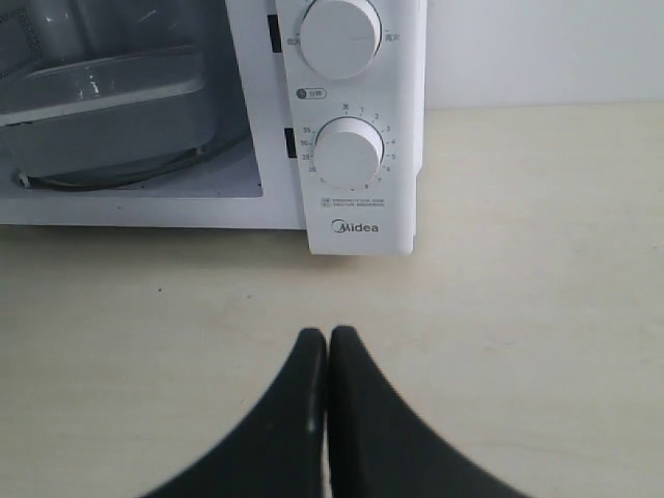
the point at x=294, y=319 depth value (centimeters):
37.2
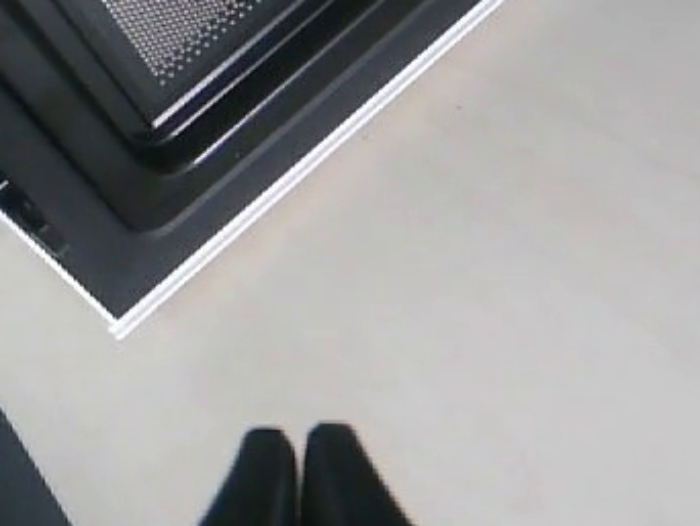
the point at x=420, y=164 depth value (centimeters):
40.6
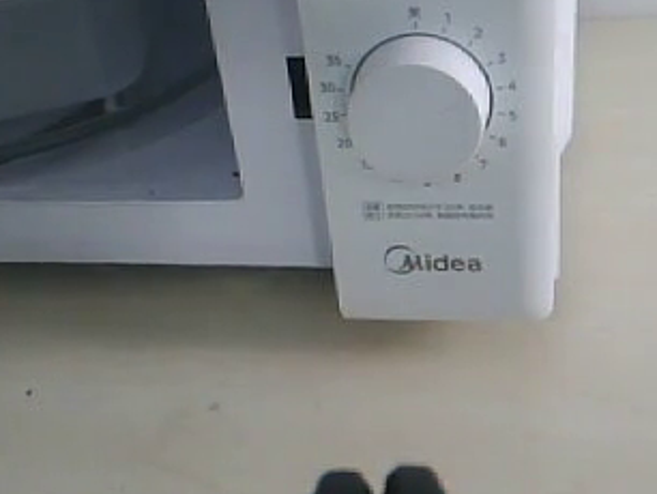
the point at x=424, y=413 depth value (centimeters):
38.0
